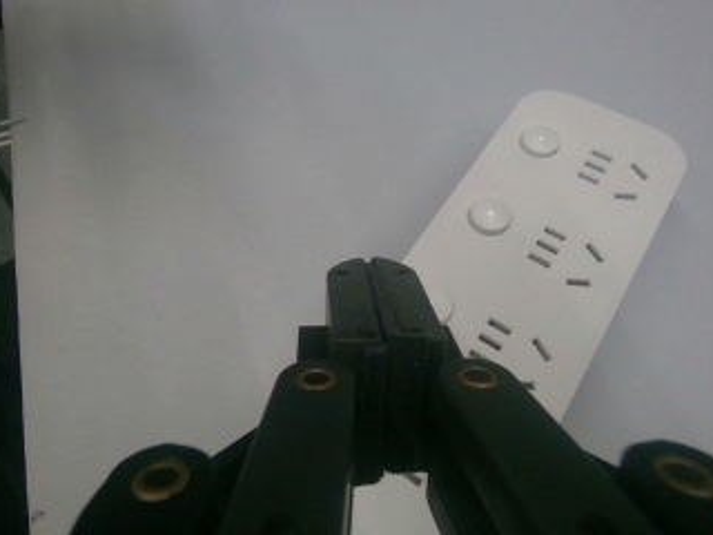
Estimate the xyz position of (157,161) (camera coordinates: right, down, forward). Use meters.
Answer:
(-0.100, -0.053, 0.234)

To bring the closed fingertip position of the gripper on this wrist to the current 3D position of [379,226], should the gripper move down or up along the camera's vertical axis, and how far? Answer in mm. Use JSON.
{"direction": "up", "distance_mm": 25}

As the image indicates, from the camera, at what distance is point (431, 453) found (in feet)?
0.25

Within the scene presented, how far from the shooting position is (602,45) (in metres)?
0.27

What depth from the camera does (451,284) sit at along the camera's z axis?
0.557 feet

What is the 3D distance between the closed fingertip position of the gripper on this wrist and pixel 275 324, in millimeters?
91

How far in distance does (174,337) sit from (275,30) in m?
0.19

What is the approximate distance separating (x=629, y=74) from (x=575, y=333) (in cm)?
17.3

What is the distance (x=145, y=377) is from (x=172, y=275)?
0.149 feet

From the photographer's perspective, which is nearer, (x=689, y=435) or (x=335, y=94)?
(x=689, y=435)

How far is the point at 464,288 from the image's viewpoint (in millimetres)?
169

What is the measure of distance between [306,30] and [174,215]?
0.458ft

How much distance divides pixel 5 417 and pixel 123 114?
0.566 feet

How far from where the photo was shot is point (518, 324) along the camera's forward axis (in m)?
0.16

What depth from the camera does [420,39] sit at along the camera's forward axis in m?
0.28

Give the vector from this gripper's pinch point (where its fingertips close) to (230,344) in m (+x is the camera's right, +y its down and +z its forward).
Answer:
(-0.050, 0.024, 0.079)

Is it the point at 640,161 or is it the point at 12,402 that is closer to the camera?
the point at 640,161

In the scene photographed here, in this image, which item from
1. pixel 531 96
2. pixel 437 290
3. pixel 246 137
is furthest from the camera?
pixel 246 137

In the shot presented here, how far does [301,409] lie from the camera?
63mm

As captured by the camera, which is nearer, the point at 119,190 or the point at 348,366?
the point at 348,366

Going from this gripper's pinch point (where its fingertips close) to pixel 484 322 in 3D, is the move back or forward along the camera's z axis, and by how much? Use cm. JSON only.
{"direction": "forward", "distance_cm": 5.1}

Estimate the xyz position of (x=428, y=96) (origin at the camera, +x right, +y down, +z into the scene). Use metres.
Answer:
(0.037, -0.088, 0.255)

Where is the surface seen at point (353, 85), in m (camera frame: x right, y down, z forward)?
(-0.002, -0.097, 0.259)

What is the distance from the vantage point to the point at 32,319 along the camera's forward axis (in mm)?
194

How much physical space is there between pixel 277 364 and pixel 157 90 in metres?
0.17

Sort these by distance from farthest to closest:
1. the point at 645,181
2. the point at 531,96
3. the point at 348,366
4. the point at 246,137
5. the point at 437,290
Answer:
the point at 246,137, the point at 531,96, the point at 645,181, the point at 437,290, the point at 348,366

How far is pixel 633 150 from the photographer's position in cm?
19.7
